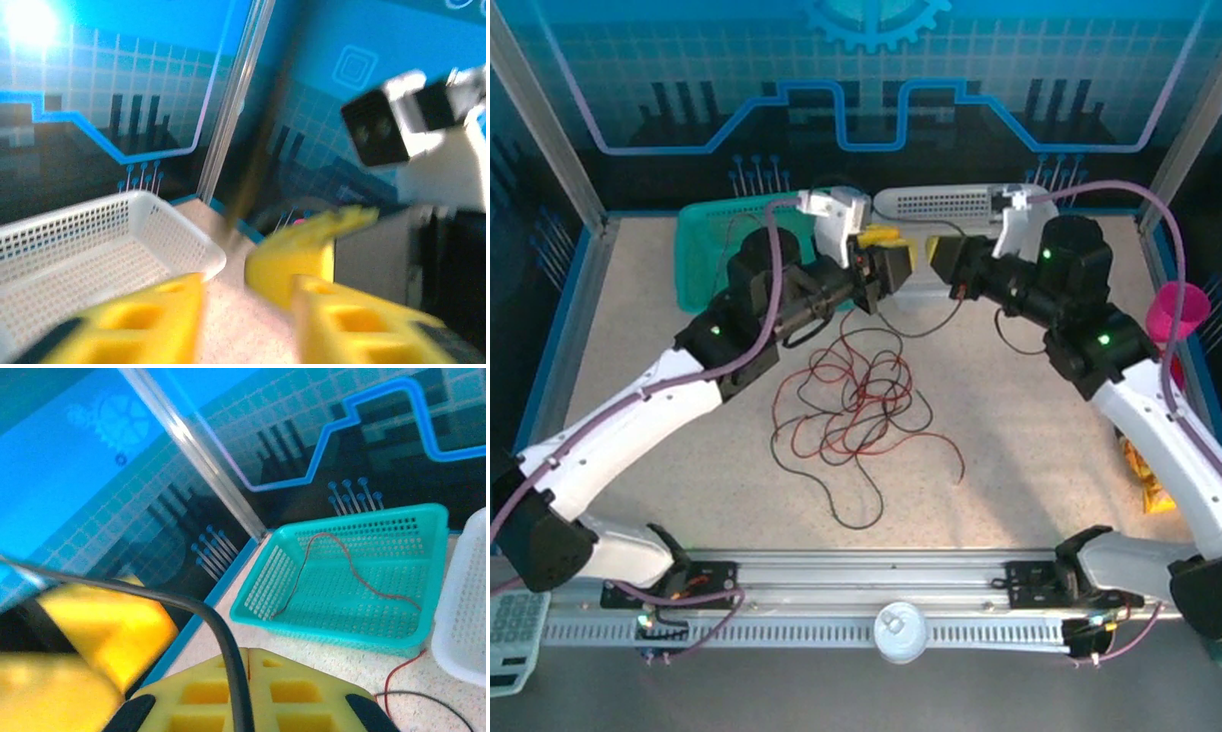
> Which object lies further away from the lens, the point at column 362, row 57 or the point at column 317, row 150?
the point at column 317, row 150
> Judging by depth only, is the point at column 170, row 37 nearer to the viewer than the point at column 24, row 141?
no
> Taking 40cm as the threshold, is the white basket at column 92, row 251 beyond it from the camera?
yes
